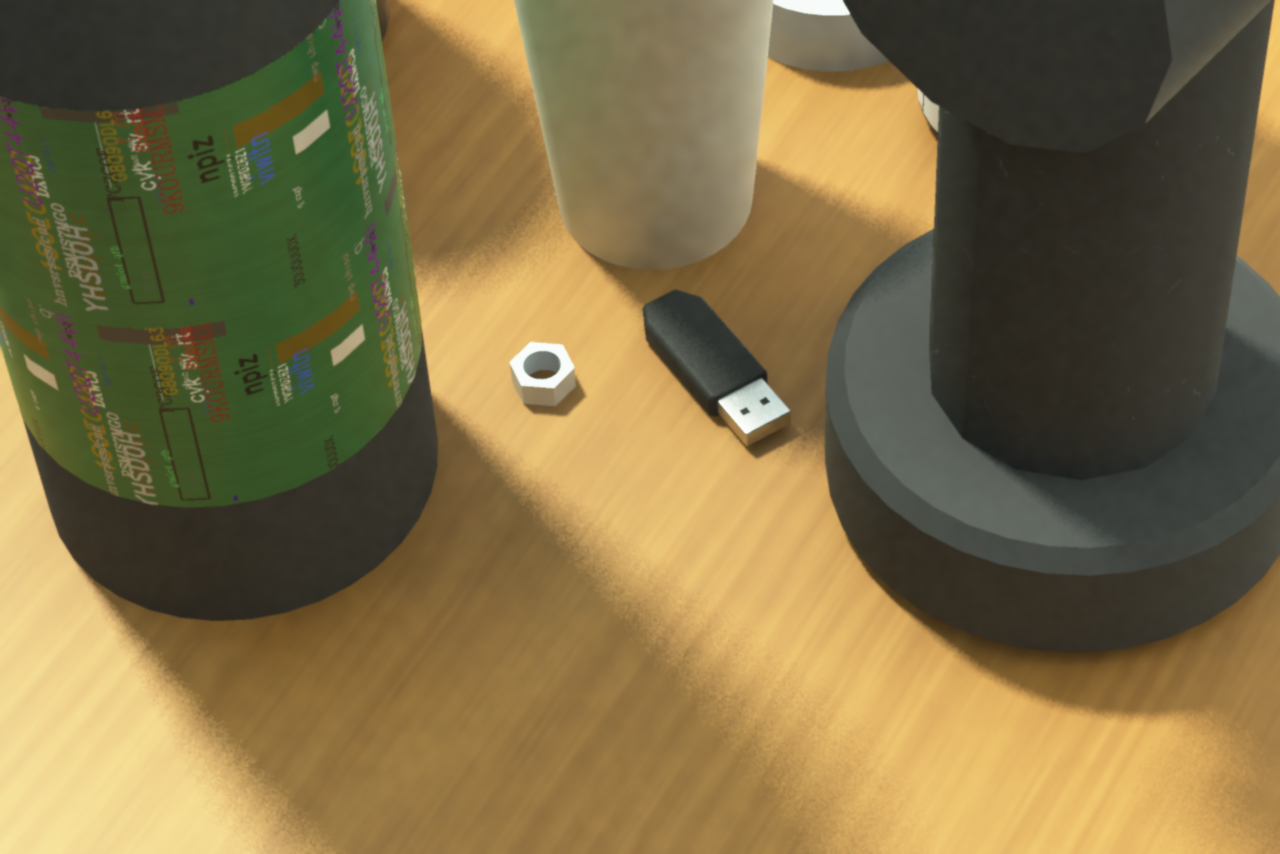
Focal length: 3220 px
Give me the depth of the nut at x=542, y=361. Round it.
In this image, the depth of the nut at x=542, y=361 is roughly 0.73 metres.

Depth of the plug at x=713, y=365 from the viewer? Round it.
The depth at the plug at x=713, y=365 is 0.73 metres.

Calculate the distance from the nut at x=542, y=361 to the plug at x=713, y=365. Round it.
The distance of the nut at x=542, y=361 from the plug at x=713, y=365 is about 0.04 metres.

